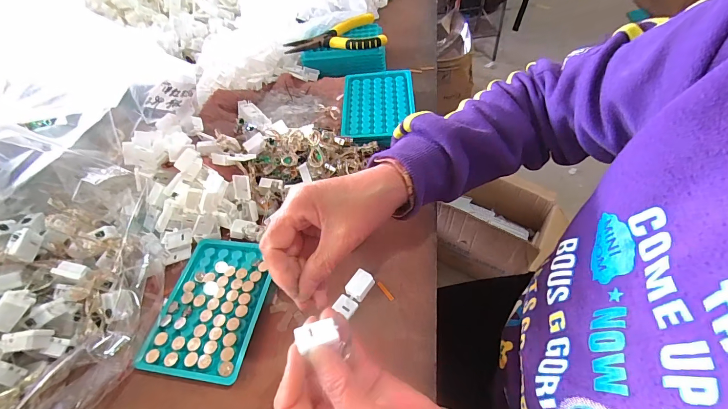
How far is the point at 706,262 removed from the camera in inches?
6.34

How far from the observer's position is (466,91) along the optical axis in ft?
4.713

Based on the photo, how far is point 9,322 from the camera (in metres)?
0.265

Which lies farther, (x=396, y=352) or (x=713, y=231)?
(x=396, y=352)

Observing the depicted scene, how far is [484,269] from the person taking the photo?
101.4 centimetres

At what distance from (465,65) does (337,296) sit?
1269 millimetres

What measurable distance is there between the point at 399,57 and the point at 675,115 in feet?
1.530

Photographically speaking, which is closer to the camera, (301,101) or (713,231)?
(713,231)

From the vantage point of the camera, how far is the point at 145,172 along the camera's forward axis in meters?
0.378

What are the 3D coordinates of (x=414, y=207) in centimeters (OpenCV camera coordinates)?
(4.2, 0.2, 27.9)

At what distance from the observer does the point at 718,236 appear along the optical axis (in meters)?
0.159

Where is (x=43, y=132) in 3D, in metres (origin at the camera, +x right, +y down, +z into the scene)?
(-0.304, -0.069, 0.320)

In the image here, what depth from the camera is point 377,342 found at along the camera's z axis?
282 mm

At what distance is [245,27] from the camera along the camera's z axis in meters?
0.605

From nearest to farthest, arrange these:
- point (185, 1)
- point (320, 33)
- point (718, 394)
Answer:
point (718, 394) < point (320, 33) < point (185, 1)

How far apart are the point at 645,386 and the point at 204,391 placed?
0.302 metres

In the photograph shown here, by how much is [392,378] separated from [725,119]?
256 millimetres

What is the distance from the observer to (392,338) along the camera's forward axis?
287mm

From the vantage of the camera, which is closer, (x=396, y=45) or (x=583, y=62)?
(x=583, y=62)

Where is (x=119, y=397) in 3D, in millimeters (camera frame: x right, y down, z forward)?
(-207, 163, 285)

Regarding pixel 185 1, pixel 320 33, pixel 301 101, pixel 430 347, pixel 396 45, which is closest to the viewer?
pixel 430 347

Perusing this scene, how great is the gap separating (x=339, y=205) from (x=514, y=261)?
2.642 ft

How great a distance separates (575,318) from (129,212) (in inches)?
17.53
